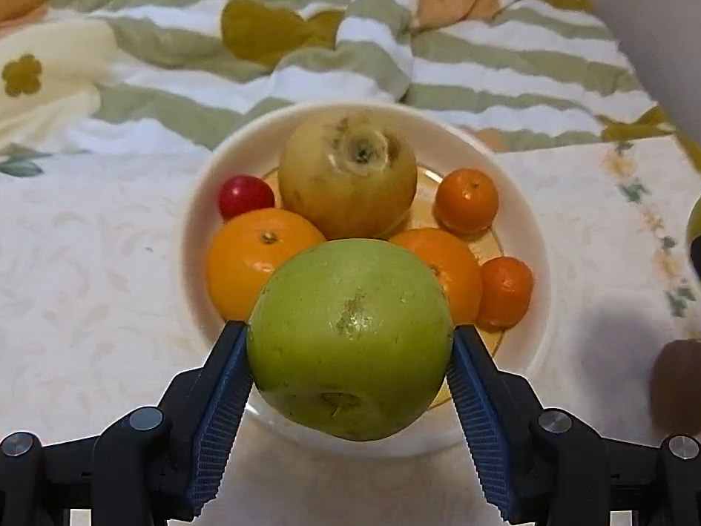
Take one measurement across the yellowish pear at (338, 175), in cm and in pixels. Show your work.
Real size ~ 6.9 cm
Endpoints: (277, 177), (418, 173)
Apparent size = sqrt((418 - 277)**2 + (177 - 173)**2) = 141 px
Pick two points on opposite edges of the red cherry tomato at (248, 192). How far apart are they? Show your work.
Real size ~ 2.8 cm
Endpoints: (217, 203), (269, 186)
Apparent size = sqrt((269 - 217)**2 + (203 - 186)**2) = 55 px
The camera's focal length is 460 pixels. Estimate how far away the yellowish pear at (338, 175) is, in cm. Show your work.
Distance from the camera = focal length * real size / apparent size = 460 * 6.9 / 141 = 22.5 cm
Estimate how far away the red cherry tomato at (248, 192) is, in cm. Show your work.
Distance from the camera = focal length * real size / apparent size = 460 * 2.8 / 55 = 23.4 cm
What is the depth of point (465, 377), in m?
0.099
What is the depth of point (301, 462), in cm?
19.1
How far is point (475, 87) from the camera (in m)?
0.657
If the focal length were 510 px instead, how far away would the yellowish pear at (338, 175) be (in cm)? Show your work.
Distance from the camera = focal length * real size / apparent size = 510 * 6.9 / 141 = 25.0 cm
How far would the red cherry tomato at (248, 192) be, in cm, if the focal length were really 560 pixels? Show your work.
Distance from the camera = focal length * real size / apparent size = 560 * 2.8 / 55 = 28.5 cm
